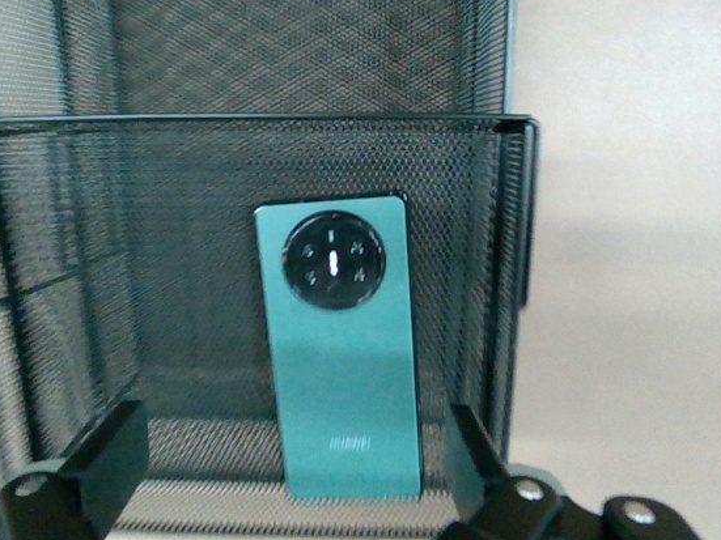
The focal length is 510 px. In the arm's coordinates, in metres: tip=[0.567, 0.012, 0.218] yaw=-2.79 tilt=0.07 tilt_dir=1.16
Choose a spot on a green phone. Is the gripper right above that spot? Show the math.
Green phone: at (338, 348)
Spot straight below the gripper: (318, 329)
Error right in the picture ≈ 0.010 m
Error up in the picture ≈ -0.010 m
Picture right, in the arm's axes = (cos(yaw), sin(yaw)) = (cos(-2.79), sin(-2.79)) = (-0.939, -0.344)
Picture up, in the arm's axes = (-sin(yaw), cos(yaw)) = (0.344, -0.939)
Move = error right × picture right + error up × picture up = 0.010 × (-0.939, -0.344) + (-0.010) × (0.344, -0.939) = (-0.013, 0.006) m
New position = tip + move = (0.567, 0.012) + (-0.013, 0.006) = (0.554, 0.018) m
Length of the move = √((-0.013)² + 0.006²) = 0.014 m
Lined up (within 0.02 m)? 0.014 < 0.02, so yes
